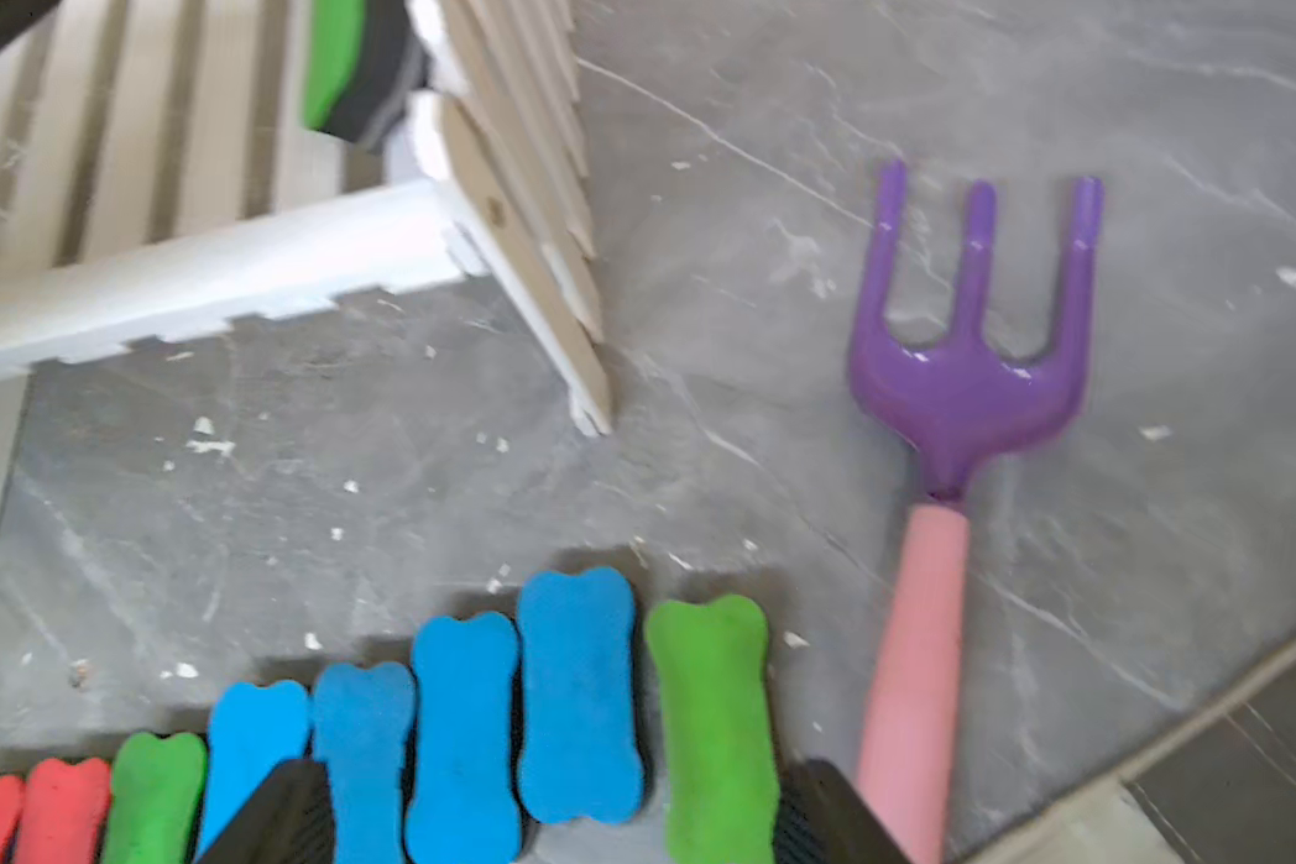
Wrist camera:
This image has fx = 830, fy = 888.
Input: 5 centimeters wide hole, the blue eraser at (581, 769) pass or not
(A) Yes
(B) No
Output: (A)
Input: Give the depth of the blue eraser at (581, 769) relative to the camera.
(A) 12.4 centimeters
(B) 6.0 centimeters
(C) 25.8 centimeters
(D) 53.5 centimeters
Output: (C)
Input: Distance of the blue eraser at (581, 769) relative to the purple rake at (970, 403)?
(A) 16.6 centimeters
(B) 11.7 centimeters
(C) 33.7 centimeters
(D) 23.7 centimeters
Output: (A)
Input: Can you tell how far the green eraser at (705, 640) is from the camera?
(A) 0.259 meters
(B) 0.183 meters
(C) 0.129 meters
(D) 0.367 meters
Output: (A)
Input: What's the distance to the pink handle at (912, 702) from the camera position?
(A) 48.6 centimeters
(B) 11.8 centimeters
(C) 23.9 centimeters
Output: (C)
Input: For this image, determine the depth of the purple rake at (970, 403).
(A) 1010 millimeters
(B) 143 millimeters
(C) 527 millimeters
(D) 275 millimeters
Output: (D)
